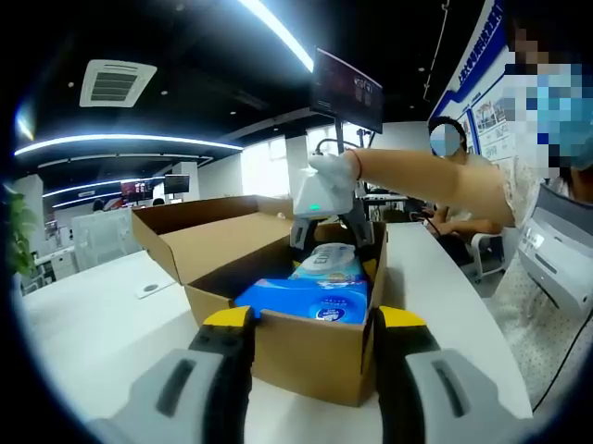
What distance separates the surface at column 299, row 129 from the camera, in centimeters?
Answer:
Roughly 448.3 centimeters from the viewpoint.
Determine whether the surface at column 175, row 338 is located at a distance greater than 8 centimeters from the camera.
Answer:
Yes.
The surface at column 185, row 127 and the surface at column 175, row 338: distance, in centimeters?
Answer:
The distance is about 438.2 centimeters.
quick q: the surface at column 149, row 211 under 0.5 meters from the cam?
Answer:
Yes.
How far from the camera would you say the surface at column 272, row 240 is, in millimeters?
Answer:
About 278 millimeters from the camera.
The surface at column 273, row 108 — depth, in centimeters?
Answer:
Its depth is about 346.5 centimeters.
